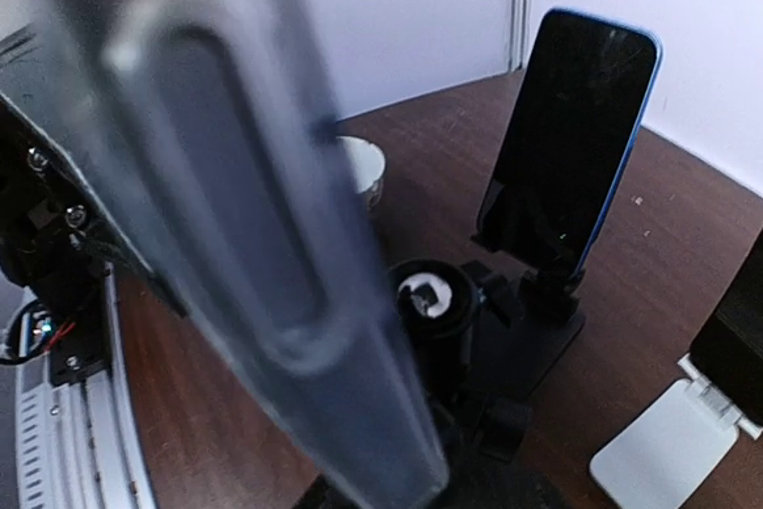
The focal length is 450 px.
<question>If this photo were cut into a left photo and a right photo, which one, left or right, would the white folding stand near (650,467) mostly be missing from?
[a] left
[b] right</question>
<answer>a</answer>
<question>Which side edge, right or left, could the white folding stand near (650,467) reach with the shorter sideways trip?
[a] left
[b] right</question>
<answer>b</answer>
